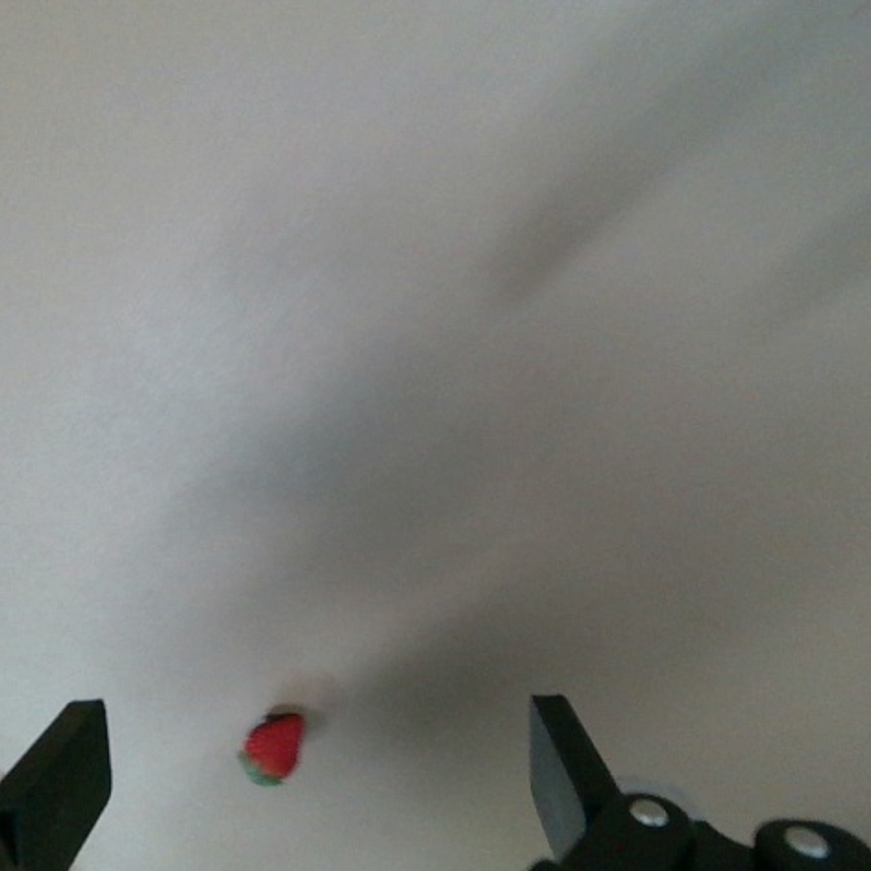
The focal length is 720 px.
how much sideways and how much vertical for the gripper to target the small red strawberry located at column 270, row 753
Measure in centimeters. Reply in plain English. -> Centering the claw on the small red strawberry located at column 270, row 753 means moving it 3.6 cm left and 11.9 cm down.
Determine the axial distance between the fingertips and the small red strawberry located at column 270, row 753. Measure in centimeters. Reply in plain English. -> The axial distance from the jaws to the small red strawberry located at column 270, row 753 is 18.7 cm.
